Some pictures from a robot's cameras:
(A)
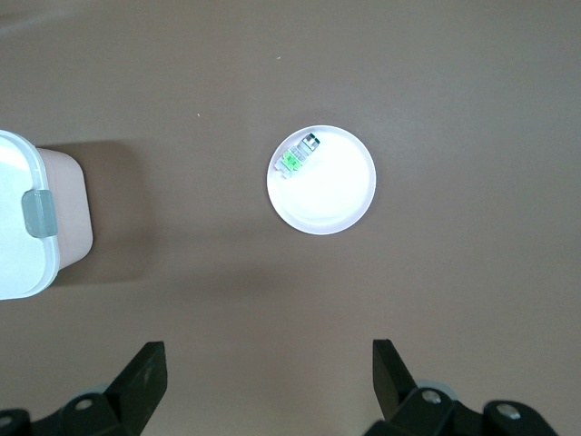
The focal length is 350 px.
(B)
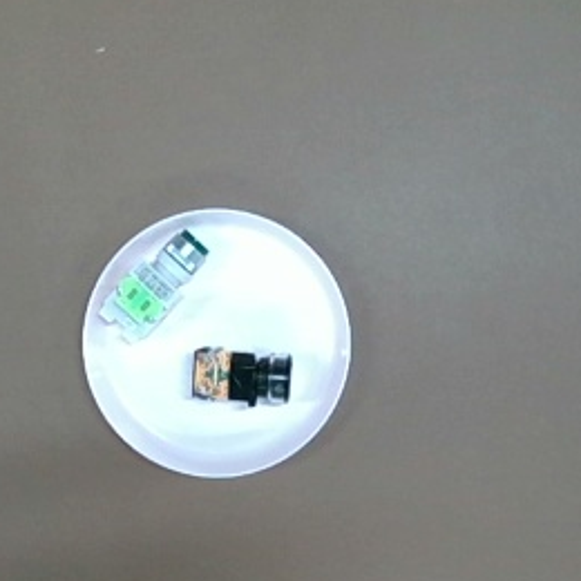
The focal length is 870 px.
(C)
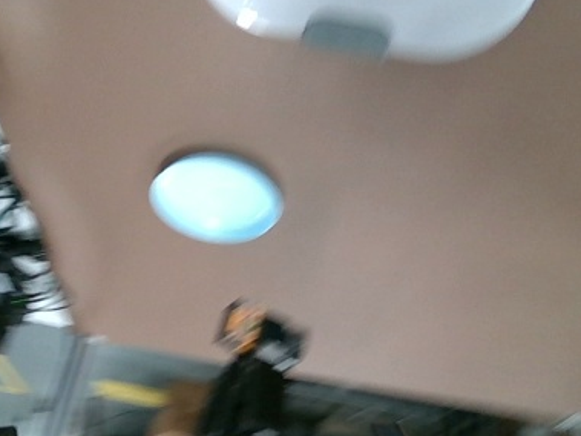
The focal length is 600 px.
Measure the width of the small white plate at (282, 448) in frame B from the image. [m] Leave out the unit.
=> 0.187
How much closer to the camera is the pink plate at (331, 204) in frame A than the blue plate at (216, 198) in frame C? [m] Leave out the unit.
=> 0.266
